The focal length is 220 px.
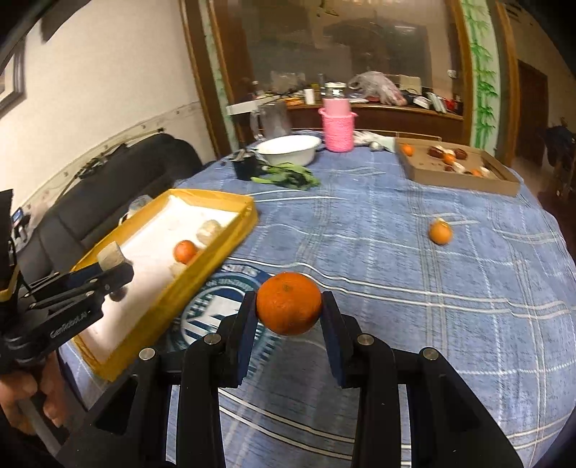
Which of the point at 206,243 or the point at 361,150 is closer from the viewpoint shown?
the point at 206,243

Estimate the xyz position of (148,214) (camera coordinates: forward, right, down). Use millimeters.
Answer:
(378, -274, -52)

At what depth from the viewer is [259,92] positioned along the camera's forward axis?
3.687 ft

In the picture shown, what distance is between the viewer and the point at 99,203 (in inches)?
30.19

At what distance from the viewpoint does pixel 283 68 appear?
98.6 centimetres

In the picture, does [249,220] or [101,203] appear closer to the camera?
[249,220]

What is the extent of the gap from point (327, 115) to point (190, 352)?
560 millimetres

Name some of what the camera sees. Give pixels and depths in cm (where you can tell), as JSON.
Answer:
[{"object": "orange mandarin", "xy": [288, 303], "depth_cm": 10.2}, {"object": "loose mandarin", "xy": [440, 232], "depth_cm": 23.0}, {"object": "white bowl", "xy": [288, 148]}, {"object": "brown cardboard tray", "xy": [464, 185], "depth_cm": 32.2}]

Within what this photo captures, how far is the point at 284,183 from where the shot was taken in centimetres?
40.7

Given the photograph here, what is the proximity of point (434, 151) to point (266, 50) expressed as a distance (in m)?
1.139

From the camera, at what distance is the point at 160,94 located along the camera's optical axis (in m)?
1.075

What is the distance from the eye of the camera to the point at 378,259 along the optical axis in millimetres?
245

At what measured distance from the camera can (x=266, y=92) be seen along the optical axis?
1114mm

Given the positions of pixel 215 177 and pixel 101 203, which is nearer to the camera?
pixel 215 177

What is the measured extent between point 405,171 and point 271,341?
418 mm

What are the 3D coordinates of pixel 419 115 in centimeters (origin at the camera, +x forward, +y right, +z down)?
(67.0, 54.1, -50.8)

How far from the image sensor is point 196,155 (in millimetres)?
1264

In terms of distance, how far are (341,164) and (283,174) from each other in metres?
0.150
